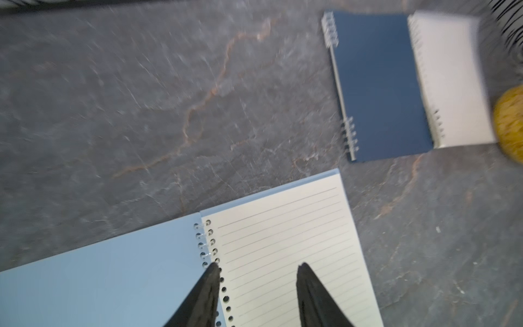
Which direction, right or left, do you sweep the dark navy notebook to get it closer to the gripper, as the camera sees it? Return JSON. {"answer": "left"}
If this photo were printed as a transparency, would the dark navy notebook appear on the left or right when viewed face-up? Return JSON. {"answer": "right"}
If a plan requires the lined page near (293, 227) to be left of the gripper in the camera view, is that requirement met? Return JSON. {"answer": "no"}
